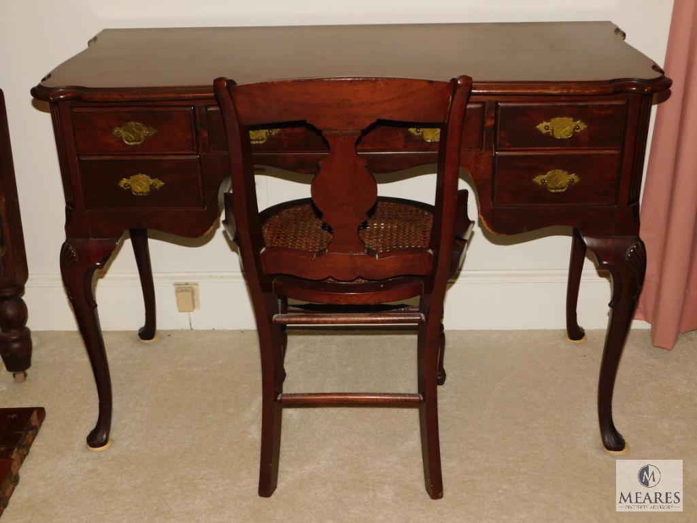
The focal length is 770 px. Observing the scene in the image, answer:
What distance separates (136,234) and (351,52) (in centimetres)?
91

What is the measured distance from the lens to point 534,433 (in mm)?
2057

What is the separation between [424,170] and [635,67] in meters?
0.76

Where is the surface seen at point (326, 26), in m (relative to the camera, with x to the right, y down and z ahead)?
(-0.06, -0.65, 2.13)

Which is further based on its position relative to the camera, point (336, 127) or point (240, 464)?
point (240, 464)

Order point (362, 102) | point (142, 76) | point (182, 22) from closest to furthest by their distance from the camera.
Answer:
point (362, 102) → point (142, 76) → point (182, 22)

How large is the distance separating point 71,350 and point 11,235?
0.47 metres

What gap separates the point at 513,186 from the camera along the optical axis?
1.73 metres

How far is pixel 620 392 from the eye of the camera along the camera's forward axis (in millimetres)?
2225

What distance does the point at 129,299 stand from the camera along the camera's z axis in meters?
2.55

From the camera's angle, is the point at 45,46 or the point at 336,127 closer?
the point at 336,127

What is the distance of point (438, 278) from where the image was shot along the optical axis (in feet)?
5.40

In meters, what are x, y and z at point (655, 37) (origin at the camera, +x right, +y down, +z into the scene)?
(0.86, -0.63, 2.17)

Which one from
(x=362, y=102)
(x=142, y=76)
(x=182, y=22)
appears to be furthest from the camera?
(x=182, y=22)

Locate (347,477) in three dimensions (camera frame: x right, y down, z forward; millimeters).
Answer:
(-3, 537, 1924)

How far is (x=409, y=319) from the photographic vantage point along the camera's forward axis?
172 centimetres

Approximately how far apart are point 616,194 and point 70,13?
5.10 feet

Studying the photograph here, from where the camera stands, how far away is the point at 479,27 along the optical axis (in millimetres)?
2086

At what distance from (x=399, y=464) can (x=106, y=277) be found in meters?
1.17

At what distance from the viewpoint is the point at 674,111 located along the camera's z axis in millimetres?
2164

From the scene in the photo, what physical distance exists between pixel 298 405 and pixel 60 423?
769 mm

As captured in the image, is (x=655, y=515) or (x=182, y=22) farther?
(x=182, y=22)

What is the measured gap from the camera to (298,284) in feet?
5.58
